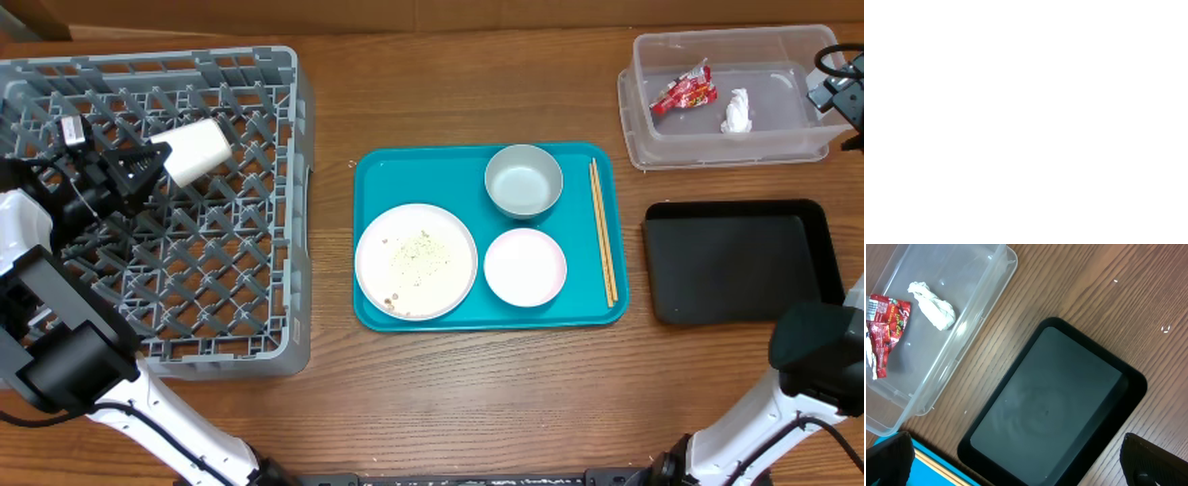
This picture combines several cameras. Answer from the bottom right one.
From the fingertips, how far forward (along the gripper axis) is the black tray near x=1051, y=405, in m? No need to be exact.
Approx. 0.23 meters

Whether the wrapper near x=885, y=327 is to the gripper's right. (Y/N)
N

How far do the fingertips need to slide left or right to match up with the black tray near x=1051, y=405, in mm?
Right 58 millimeters

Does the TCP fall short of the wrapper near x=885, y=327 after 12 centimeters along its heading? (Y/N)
Y

